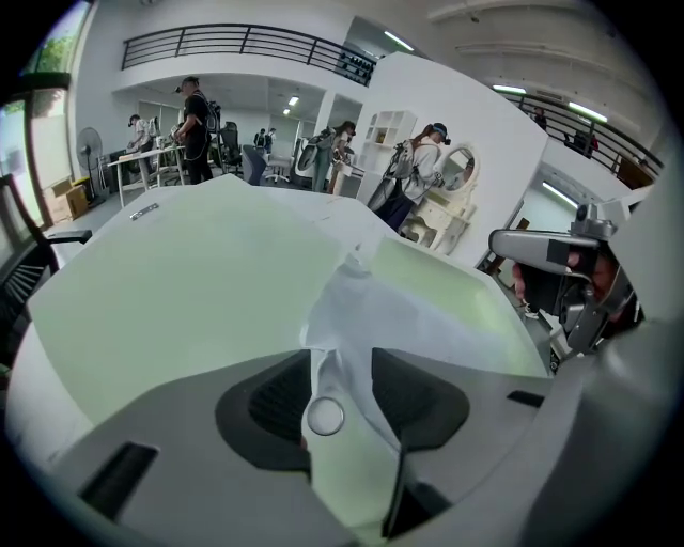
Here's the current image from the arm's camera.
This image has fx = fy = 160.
| the surface at (469, 209) vs the surface at (254, 130) closest | surface at (469, 209) |
| further back: the surface at (331, 134) or the surface at (369, 135) | surface at (369, 135) |
| more distant of the surface at (372, 219) / the surface at (342, 168) | surface at (342, 168) |
| the surface at (238, 167) depth estimate (m) | 2.91 |
| distance between the surface at (369, 135) and the surface at (238, 167) (m) | 2.86 |
